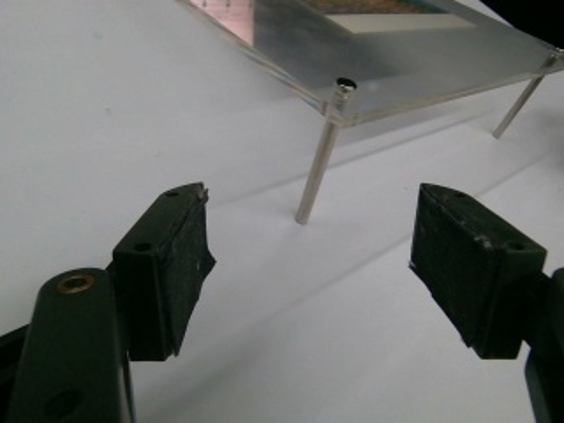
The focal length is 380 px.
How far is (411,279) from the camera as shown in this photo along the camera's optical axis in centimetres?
18.3

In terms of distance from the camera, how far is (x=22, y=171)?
5.89 inches

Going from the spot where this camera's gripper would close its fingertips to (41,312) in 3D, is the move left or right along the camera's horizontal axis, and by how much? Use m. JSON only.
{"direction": "left", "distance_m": 0.043}

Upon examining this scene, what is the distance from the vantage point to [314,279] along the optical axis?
0.540 ft

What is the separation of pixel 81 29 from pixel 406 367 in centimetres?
23.8

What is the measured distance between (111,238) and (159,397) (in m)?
0.060

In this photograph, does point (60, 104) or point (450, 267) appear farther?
point (60, 104)

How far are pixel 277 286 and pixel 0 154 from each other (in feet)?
0.398

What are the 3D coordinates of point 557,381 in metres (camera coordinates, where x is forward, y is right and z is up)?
(0.065, 0.048, -0.029)

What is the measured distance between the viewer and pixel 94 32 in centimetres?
21.4

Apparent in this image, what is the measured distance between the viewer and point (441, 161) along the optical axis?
255 millimetres

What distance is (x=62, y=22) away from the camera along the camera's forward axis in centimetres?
21.0

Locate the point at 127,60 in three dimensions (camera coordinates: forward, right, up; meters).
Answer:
(0.210, -0.084, 0.083)

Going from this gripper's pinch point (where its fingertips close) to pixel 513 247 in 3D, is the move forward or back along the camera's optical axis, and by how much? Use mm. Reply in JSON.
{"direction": "back", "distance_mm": 36}

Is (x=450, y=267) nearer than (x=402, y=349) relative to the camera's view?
Yes

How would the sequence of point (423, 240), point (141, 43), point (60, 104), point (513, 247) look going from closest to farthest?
point (513, 247) < point (423, 240) < point (60, 104) < point (141, 43)

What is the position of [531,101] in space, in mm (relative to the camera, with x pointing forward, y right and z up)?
(382, 254, 112)

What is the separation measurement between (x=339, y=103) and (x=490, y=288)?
0.080 meters

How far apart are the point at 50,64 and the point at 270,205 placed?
5.10 inches

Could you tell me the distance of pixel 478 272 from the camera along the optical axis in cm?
7.6

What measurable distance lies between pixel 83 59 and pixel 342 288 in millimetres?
174

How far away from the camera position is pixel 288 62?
0.477 ft

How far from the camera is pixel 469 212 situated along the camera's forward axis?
84 mm

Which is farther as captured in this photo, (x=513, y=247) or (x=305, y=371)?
(x=305, y=371)

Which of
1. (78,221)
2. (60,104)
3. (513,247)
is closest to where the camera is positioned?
(513,247)

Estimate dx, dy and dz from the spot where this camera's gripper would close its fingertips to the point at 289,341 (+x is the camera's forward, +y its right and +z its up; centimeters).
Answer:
(3.7, -0.3, -5.3)

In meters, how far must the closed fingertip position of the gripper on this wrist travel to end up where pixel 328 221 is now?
0.083
